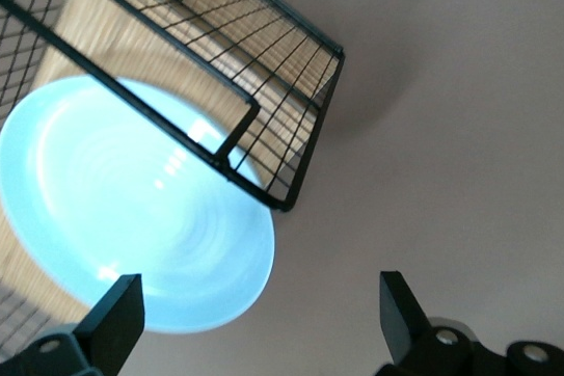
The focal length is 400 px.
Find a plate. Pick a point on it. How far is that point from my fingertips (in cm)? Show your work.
Where the fingertips would meet: pixel (261, 279), depth ~ 16.4 cm
Plate: pixel (106, 199), depth ~ 26.2 cm
Forward = object depth - fingertip depth = 26.2 - 16.4 = 9.8 cm
Right of the fingertips ~ -10.8 cm
Down from the fingertips ~ -1.6 cm
Distance = sqrt(forward**2 + right**2 + down**2) = sqrt(9.8**2 + (-10.8)**2 + (-1.6)**2) = 14.7 cm
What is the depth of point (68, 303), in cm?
32.4
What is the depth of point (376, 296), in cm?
46.8
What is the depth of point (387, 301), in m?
0.133
